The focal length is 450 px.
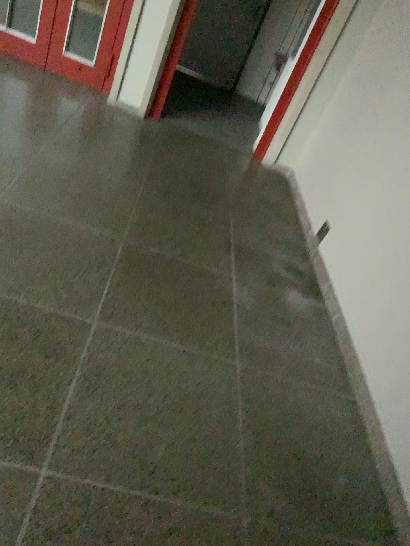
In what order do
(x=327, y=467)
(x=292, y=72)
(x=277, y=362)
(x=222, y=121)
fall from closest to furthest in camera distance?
(x=327, y=467), (x=277, y=362), (x=292, y=72), (x=222, y=121)

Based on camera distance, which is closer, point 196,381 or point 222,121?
point 196,381

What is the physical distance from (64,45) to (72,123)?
1.10 meters

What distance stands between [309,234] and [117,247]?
162 centimetres

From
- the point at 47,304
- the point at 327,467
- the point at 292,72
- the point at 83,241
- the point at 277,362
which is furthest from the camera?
the point at 292,72

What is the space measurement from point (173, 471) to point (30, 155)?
2.15 metres

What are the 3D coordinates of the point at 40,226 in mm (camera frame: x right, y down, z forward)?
(-840, -211, 2316)

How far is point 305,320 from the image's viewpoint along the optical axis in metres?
2.54

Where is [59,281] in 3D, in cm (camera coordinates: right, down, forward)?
(-66, 7, 205)

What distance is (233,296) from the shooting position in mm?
2457

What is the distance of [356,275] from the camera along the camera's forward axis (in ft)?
8.65

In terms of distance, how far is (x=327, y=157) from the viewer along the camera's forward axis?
145 inches

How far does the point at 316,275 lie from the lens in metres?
2.96

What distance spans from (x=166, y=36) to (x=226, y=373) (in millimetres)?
3054

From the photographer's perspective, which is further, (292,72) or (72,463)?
(292,72)

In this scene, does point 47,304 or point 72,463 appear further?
point 47,304

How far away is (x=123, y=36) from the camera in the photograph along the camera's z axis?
395 centimetres

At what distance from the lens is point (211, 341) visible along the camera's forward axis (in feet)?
6.97

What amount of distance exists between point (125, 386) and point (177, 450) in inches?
12.3

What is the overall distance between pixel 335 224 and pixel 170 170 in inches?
50.6

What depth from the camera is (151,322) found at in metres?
2.07

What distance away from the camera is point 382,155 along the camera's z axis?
9.13 feet

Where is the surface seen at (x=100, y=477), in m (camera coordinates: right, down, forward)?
(-0.33, 0.66, 1.42)
